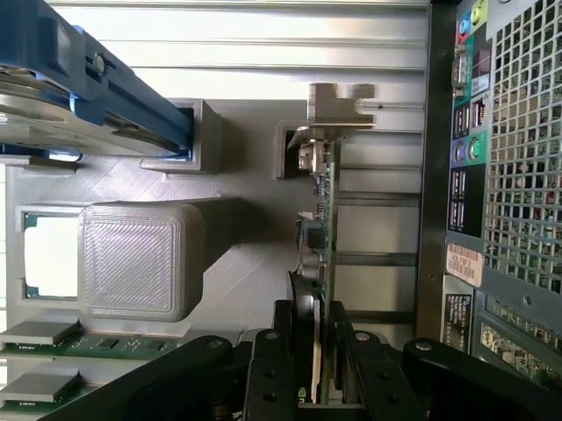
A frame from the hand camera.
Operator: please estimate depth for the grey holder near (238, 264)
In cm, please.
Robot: 22.5
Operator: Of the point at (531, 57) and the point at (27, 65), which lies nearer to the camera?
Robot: point at (27, 65)
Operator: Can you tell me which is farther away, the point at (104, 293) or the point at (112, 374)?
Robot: point at (112, 374)
